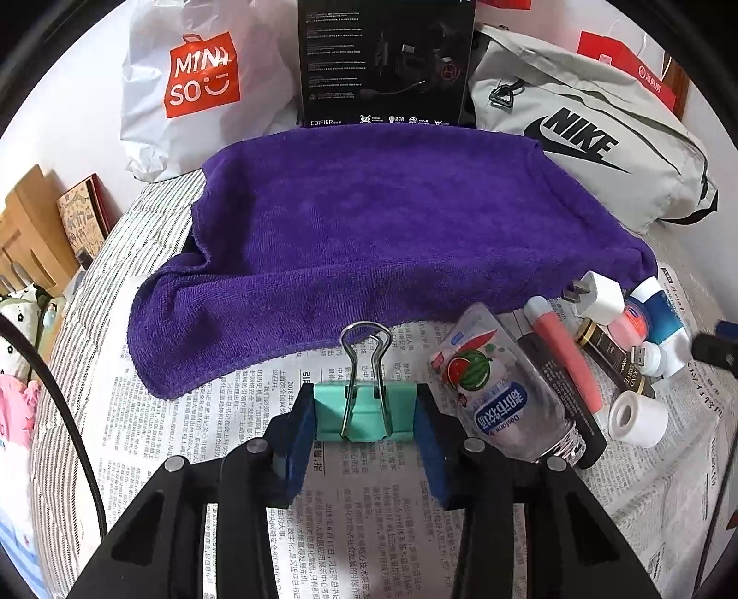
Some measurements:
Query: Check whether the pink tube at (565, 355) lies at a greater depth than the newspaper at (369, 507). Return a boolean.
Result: True
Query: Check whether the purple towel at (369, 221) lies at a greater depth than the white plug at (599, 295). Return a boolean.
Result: True
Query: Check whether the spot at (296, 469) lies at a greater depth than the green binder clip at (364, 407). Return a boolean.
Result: False
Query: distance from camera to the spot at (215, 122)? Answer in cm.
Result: 21.7 cm.
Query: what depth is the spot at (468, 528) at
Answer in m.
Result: 0.048 m.
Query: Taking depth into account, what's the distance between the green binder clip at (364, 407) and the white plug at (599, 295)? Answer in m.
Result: 0.156 m.
